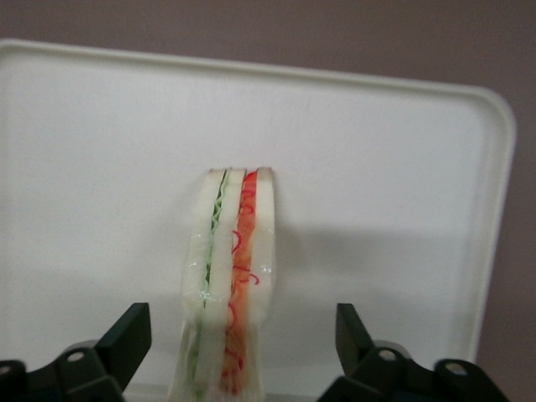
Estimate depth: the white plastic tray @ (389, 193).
It's 23.8 centimetres away.
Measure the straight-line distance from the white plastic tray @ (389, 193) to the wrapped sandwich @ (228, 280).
~13.6 centimetres
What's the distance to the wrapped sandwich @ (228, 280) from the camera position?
It's 17.4 centimetres away.
